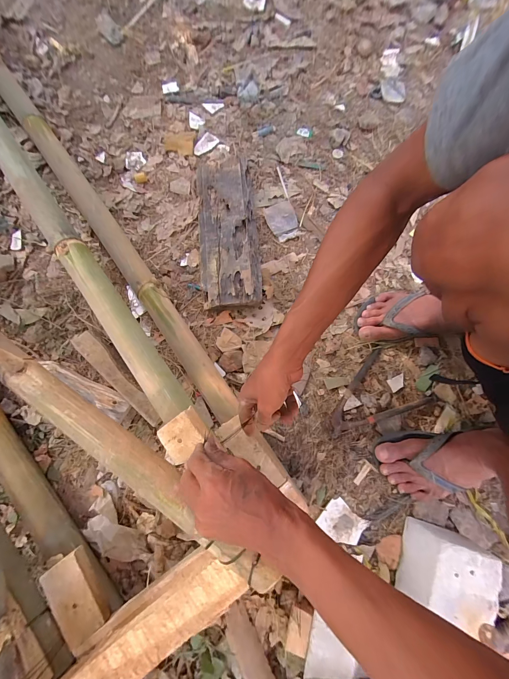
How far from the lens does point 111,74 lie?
2.735 feet

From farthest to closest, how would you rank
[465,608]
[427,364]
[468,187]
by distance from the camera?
[427,364] → [465,608] → [468,187]

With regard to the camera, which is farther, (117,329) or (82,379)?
(82,379)

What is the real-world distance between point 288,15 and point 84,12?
644 mm

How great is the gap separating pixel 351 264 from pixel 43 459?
67.8 cm

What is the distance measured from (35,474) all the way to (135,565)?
25.8 centimetres

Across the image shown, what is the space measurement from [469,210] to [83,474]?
2.349ft

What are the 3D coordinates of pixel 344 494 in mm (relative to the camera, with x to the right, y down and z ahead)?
(172, 297, 539)

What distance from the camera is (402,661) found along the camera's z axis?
20.7 cm

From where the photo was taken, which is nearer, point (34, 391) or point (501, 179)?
point (501, 179)

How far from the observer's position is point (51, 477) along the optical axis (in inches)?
22.24

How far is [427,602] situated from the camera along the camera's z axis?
0.42 meters

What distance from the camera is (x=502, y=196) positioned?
0.636 ft

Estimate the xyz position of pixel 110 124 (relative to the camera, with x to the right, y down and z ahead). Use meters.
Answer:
(-0.416, -0.620, 0.811)

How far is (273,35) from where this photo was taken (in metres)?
0.85

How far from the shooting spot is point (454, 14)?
822 millimetres

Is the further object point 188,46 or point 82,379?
point 188,46

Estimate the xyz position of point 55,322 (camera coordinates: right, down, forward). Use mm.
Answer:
(-454, -39, 644)

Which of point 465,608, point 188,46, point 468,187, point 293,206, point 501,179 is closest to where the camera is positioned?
point 501,179

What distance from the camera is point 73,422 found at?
0.41 m

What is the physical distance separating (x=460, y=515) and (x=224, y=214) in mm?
777

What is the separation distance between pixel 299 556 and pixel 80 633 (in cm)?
41.2

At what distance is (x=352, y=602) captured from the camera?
24.0cm
